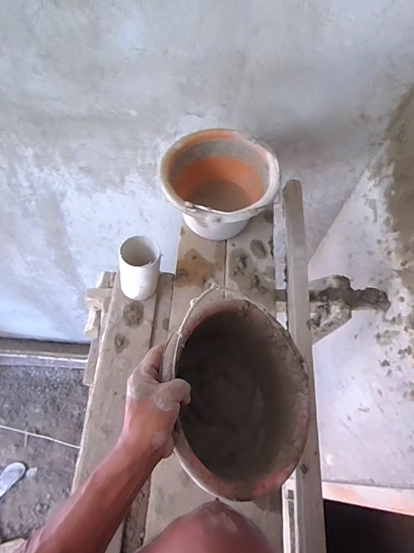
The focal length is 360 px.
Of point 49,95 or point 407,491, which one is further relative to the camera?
point 49,95

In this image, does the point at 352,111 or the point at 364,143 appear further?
the point at 364,143

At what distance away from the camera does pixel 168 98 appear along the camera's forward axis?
3.025ft

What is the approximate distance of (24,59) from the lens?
2.843 feet

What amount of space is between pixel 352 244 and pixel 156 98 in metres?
0.727

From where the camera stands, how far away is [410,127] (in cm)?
88.4

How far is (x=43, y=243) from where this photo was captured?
5.213 ft

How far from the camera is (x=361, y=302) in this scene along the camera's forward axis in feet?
3.133

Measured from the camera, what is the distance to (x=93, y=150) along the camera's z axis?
1.090m

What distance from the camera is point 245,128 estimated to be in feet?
3.190

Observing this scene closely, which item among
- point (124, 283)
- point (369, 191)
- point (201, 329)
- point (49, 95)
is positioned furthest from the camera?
point (369, 191)

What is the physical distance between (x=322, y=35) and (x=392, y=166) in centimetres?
37.2

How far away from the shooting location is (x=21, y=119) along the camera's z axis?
1.033 m

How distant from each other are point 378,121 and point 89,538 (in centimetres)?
103.2

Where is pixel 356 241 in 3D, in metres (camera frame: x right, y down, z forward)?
(0.462, -0.108, 1.145)

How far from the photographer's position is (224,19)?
0.749 m

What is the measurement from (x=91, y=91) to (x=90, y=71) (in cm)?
5.9

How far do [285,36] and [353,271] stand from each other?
2.226 ft

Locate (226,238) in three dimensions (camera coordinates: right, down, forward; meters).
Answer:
(0.046, -0.094, 0.901)

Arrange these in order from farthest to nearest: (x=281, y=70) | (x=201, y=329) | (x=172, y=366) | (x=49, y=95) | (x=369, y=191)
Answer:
(x=369, y=191) → (x=49, y=95) → (x=281, y=70) → (x=201, y=329) → (x=172, y=366)

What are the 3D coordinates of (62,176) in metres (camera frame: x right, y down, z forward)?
(-0.481, -0.332, 1.203)

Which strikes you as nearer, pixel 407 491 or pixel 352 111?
pixel 407 491

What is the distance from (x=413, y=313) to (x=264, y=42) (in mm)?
672
